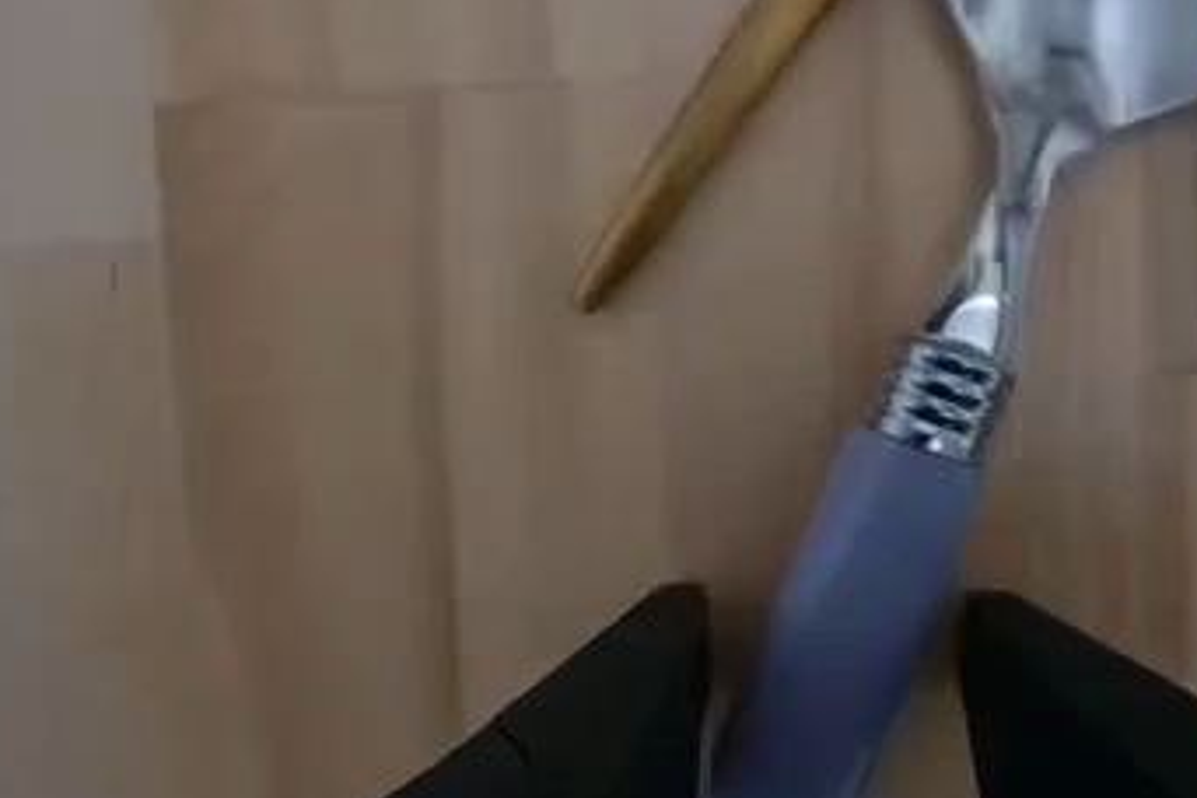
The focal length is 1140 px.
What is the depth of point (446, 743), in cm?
9.9
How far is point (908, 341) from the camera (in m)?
0.10
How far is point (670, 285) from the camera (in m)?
0.10
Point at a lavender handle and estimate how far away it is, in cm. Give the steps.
Pixel: (876, 565)
Opposite edges: (726, 735), (864, 787)
Apparent size = √((864 - 726)² + (787 - 735)²) = 147 px
Actual size ≈ 1.3 cm
Distance = focal length × actual size / apparent size = 1140 × 1.3 / 147 = 10.1 cm
